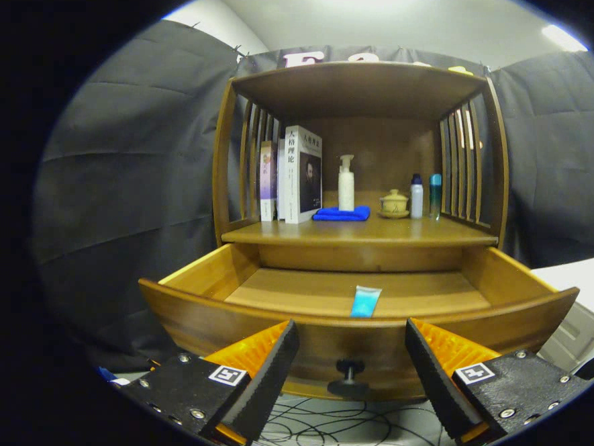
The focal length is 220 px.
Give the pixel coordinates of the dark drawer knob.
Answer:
(349, 377)

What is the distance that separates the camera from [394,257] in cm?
42.5

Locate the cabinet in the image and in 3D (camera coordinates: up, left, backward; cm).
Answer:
[360, 91], at (36.8, -12.7, -42.3)

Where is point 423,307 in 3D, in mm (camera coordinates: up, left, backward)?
(-163, -200, -292)

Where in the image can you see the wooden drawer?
(209, 319)

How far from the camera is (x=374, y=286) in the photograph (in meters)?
0.388

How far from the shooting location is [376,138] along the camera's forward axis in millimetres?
630

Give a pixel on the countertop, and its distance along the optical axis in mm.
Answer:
(378, 231), 403 mm

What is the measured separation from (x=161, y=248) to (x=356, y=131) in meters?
0.924

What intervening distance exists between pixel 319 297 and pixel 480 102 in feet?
4.635

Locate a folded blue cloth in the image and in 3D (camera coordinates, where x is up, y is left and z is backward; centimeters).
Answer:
(341, 213), at (2.7, -11.2, -55.3)

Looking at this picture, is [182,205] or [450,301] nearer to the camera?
[450,301]

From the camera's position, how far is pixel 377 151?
63.8cm

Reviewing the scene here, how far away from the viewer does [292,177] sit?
510 millimetres

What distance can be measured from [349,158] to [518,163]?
3.278 ft

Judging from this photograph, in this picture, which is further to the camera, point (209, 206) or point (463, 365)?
point (209, 206)

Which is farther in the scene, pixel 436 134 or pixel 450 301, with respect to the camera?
pixel 436 134

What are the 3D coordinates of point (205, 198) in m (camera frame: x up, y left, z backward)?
(0.136, 0.451, -1.002)

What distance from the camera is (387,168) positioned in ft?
2.098

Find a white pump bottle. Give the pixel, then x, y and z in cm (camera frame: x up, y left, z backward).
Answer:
(347,183), at (12.6, -13.4, -57.9)

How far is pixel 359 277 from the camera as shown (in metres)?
0.433

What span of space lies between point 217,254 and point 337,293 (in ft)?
0.752

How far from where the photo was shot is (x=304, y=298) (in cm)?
37.0
